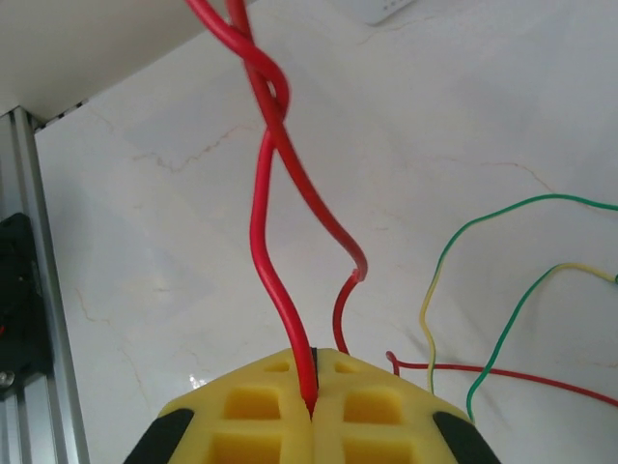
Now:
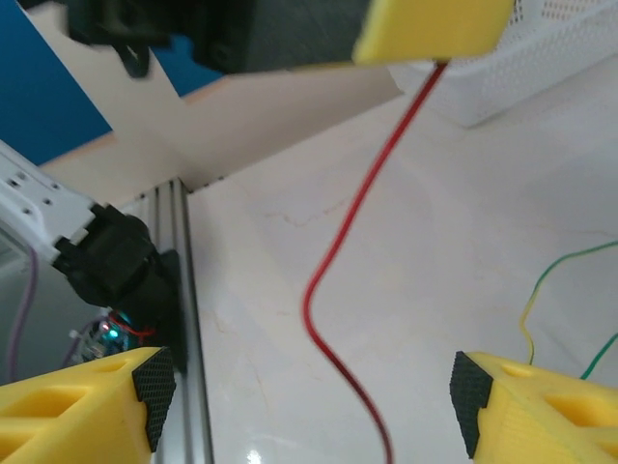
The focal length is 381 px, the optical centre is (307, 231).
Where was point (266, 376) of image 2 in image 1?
[145, 373]
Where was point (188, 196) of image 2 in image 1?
[37, 134]
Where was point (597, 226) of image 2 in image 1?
[511, 157]
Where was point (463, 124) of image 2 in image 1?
[369, 20]
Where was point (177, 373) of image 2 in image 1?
[37, 381]
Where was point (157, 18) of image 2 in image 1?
moved
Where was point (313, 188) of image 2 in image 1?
[191, 117]
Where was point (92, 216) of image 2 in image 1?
moved
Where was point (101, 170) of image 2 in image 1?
out of view
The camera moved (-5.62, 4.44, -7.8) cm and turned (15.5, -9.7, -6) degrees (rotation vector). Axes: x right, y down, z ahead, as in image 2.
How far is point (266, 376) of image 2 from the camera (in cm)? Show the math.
In image 1: (145, 373)
Lens distortion: small
Corrected for the turn = (145, 373) rotated by (-15.5, 9.7, 6) degrees = (179, 476)
Shift in y = 476 - 376 = 100 px
Pixels from centre = 476 - 231 = 245 px
Depth = (focal length · move down - pixels from centre · move ahead) / shift = (381 · 4.44 - 245 · (-7.8)) / 100 = (1691.64 - (-1911)) / 100 = 3602.64 / 100 = 36.0 cm
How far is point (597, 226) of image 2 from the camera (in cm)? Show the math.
In image 1: (511, 157)
Lens distortion: small
Corrected for the turn = (511, 157) rotated by (-15.5, 9.7, 6) degrees = (603, 286)
Shift in y = 286 - 226 = 60 px
Pixels from centre = 286 - 231 = 55 px
Depth = (focal length · move down - pixels from centre · move ahead) / shift = (381 · 4.44 - 55 · (-7.8)) / 60 = (1691.64 - (-429)) / 60 = 2120.64 / 60 = 35.3 cm
